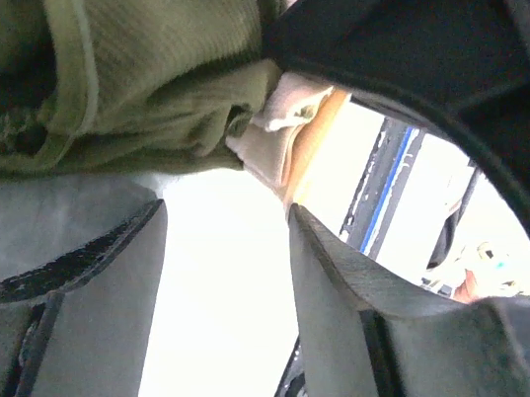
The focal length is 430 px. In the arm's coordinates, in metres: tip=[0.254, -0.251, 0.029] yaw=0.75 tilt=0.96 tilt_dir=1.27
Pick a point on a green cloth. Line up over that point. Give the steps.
Green cloth: pixel (75, 27)
Spot straight below the gripper: (185, 192)
Offset right in the picture ~ -0.052 m
Offset up in the picture ~ 0.070 m
Picture right, in the arm's axes = (cos(yaw), sin(yaw)) = (cos(0.75), sin(0.75)) = (0.732, 0.682)
Picture up, in the arm's axes = (-sin(yaw), cos(yaw)) = (-0.682, 0.732)
Move = offset right * picture right + offset up * picture up = -0.052 * (0.732, 0.682) + 0.070 * (-0.682, 0.732) = (-0.086, 0.016) m
New position = tip + move = (0.254, -0.251) + (-0.086, 0.016) = (0.168, -0.235) m
Distance to move = sqrt((-0.086)**2 + 0.016**2) = 0.087 m
Lined up before moving (within 0.02 m)? 0.087 >= 0.02, so no
